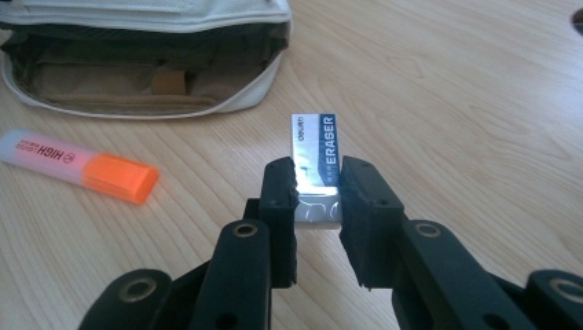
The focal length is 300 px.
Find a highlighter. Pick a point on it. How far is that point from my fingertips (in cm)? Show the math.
Where the fingertips would meet: at (314, 182), depth ≈ 11.2 cm
Highlighter: at (123, 178), depth ≈ 17.9 cm
Forward = object depth - fingertip depth = 17.9 - 11.2 = 6.7 cm
Right of the fingertips ≈ -11.0 cm
Down from the fingertips ≈ 0.2 cm
Distance = √(forward² + right² + down²) = √(6.7² + (-11.0)² + 0.2²) = 12.9 cm
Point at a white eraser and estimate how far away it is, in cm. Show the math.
Pixel: (314, 134)
Edges: (313, 115), (319, 227)
Apparent span = √((319 - 313)² + (227 - 115)²) = 112 px
Real span ≈ 3.6 cm
Depth = focal length × real span / apparent span = 300 × 3.6 / 112 = 9.6 cm
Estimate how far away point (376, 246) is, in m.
0.074
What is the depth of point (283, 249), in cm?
7.5
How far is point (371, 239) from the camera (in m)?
0.074
